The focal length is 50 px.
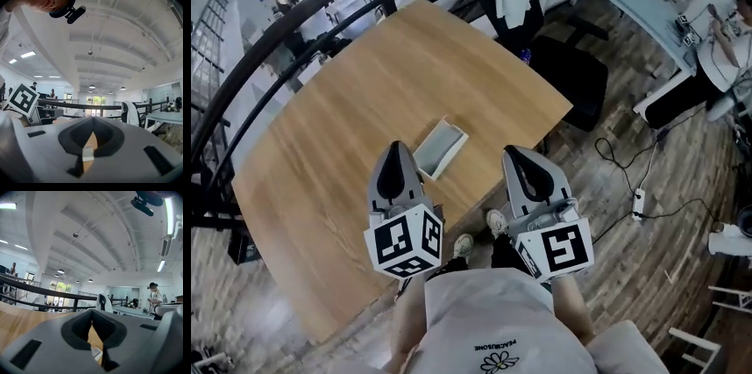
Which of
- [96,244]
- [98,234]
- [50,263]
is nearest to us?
[98,234]

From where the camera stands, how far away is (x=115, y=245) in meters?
2.281

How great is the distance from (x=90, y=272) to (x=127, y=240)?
4.620 meters

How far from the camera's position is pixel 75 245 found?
274.6 centimetres

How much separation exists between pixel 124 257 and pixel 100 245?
5.129 feet

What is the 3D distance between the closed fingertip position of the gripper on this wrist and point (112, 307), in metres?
1.739

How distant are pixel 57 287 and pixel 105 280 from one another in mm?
5032

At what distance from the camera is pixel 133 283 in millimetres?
3595

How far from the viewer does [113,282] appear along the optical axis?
4.615m

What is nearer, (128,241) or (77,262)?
(128,241)

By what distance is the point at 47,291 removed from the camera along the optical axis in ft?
1.908

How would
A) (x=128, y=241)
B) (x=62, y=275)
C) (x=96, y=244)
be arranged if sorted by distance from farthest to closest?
(x=62, y=275) > (x=96, y=244) > (x=128, y=241)

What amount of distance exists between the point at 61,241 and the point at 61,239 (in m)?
0.167

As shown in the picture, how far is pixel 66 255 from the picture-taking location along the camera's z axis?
12.070 feet

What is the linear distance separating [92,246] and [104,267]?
211.5 cm

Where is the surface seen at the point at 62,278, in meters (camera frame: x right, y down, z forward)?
(-3.195, -0.500, 5.553)

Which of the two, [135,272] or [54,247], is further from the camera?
[135,272]

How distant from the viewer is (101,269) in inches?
201.35

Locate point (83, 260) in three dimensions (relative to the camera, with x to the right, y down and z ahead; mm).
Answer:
(-653, -1833, 4196)

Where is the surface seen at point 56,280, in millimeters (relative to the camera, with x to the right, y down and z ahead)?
(-3758, -254, 5212)

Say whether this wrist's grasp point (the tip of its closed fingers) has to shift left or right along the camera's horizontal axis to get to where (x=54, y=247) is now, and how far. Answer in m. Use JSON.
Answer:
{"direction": "left", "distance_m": 2.587}

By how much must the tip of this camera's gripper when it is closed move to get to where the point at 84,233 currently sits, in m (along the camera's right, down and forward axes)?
(-0.315, -2.326, 1.857)

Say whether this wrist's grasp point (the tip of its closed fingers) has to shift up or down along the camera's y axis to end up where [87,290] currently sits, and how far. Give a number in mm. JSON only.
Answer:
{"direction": "down", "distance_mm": 823}

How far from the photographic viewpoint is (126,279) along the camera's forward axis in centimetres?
398.7

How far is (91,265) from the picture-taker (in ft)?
15.591

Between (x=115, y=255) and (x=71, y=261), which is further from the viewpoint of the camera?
(x=71, y=261)

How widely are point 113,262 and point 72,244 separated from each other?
296.8cm
